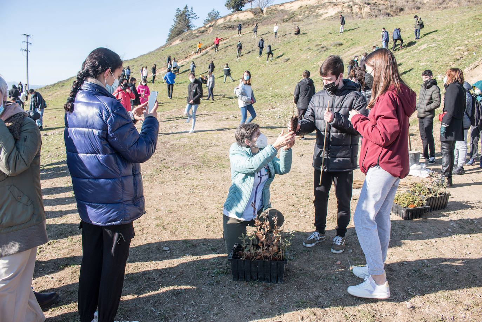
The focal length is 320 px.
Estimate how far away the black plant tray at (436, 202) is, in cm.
455.1
